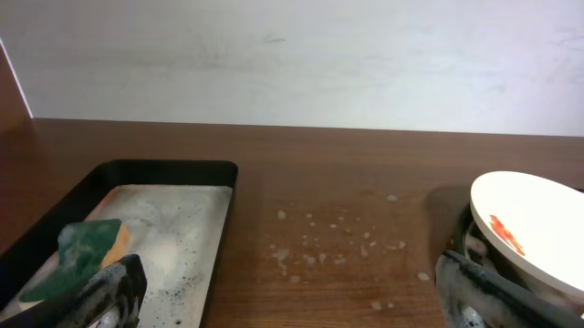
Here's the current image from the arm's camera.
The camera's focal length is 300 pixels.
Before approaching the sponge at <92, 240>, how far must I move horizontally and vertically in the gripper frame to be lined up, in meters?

left: 0.190 and down: 0.115

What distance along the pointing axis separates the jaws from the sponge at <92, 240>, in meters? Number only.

0.147

